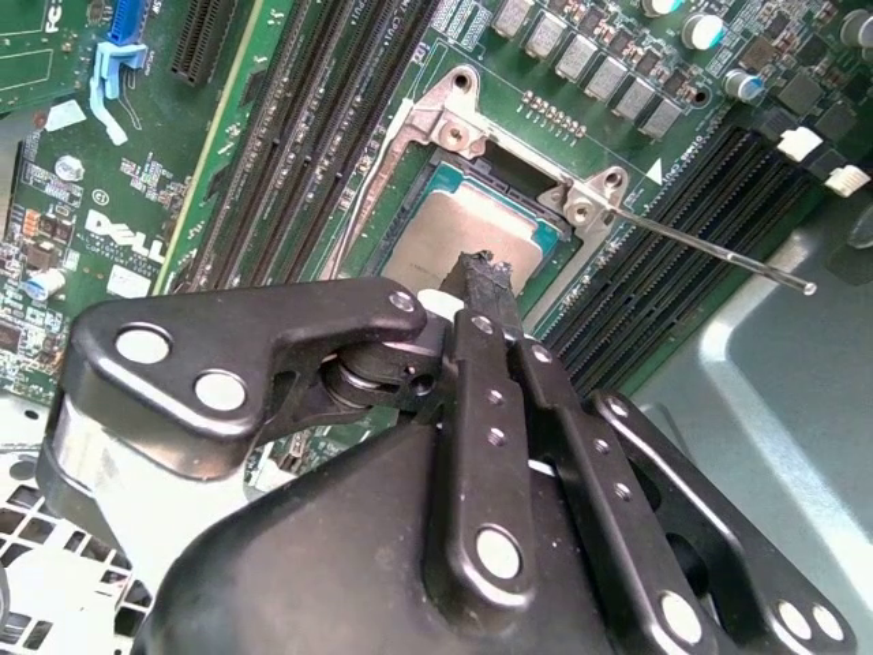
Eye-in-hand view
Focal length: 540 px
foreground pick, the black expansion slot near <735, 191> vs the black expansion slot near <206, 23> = The black expansion slot near <206, 23>.
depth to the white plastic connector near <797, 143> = 145 mm.
